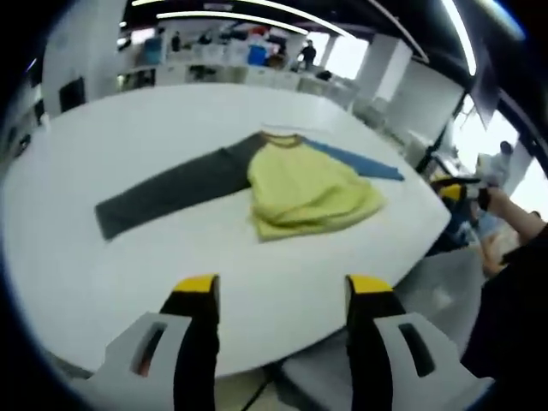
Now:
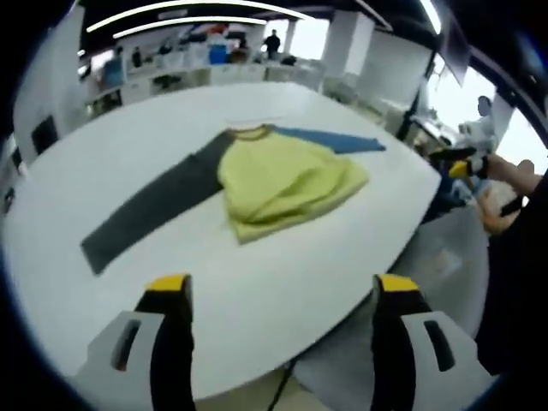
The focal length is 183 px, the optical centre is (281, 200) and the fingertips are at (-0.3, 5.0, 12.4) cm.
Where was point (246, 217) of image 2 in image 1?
[270, 218]
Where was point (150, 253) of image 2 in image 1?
[169, 233]
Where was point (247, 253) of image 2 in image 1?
[265, 251]
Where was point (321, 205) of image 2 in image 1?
[339, 220]
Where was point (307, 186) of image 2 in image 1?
[329, 200]
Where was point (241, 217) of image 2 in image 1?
[266, 218]
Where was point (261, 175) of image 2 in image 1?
[288, 182]
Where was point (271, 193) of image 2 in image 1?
[296, 201]
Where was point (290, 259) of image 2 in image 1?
[304, 265]
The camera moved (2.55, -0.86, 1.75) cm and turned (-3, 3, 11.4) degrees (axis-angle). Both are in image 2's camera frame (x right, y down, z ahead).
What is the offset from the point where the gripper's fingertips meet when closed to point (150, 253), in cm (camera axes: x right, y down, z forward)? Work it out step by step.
Match in image 1: (169, 233)
Lens distortion: too large to triangulate
Depth by eye: about 21.7 cm
Right of the camera: about -20.0 cm
Down from the camera: about 8.1 cm
From the fingertips = (right, down, depth) - fingertips = (-20.0, 8.1, 21.7) - (-0.3, 5.0, 12.4) = (-19.7, 3.1, 9.3) cm
If I closed now, would that point be between the fingertips? no
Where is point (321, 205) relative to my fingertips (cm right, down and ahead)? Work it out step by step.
Match in image 1: (339, 220)
Lens distortion: too large to triangulate
Depth by eye: about 32.3 cm
Right of the camera: about 7.2 cm
Down from the camera: about 0.8 cm
From the fingertips = (right, down, depth) - fingertips = (7.2, 0.8, 32.3) - (-0.3, 5.0, 12.4) = (7.5, -4.2, 19.9) cm
If I closed now, would that point be between the fingertips? no
